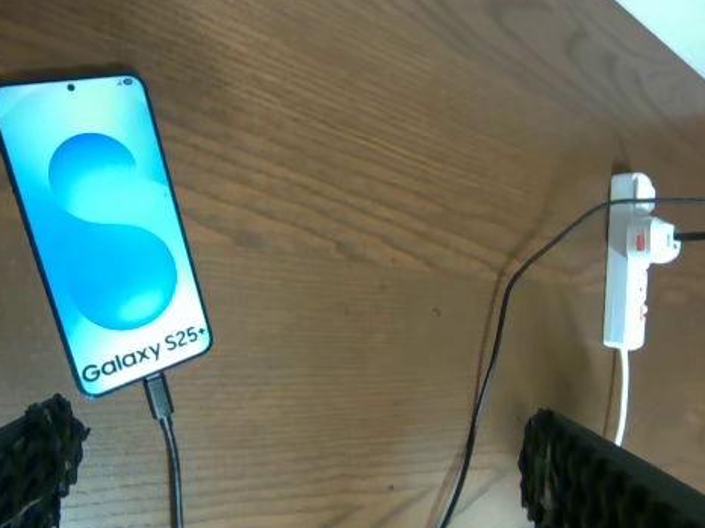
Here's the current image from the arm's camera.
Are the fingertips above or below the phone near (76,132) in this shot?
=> below
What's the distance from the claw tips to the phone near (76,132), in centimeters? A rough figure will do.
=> 20
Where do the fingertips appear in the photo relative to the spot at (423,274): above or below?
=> below
